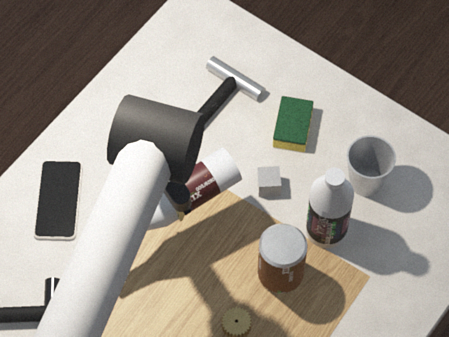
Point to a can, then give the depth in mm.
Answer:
(282, 258), 1811 mm

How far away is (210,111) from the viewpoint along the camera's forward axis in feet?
6.681

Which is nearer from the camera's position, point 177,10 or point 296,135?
point 296,135

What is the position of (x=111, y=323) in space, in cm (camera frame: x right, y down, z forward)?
(-17.7, 24.2, 188.0)

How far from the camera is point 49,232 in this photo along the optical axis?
1946 mm

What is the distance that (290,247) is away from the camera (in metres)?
1.819

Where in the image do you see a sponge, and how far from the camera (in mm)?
(292,123), 2011 mm

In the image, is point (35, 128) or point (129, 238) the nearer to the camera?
point (129, 238)

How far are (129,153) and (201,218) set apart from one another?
0.443 meters

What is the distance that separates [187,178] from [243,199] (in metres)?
0.391

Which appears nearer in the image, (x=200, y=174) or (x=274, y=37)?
(x=200, y=174)

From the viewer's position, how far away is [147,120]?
155.4 centimetres

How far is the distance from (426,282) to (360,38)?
3.944ft

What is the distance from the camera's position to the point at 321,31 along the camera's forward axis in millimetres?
3012

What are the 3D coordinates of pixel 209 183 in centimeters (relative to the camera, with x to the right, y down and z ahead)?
(-2.3, 2.3, 184.1)

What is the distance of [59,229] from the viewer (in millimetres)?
1949

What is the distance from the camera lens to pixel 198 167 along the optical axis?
72.82 inches

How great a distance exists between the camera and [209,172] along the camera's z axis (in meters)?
1.842

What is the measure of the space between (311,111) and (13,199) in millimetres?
517
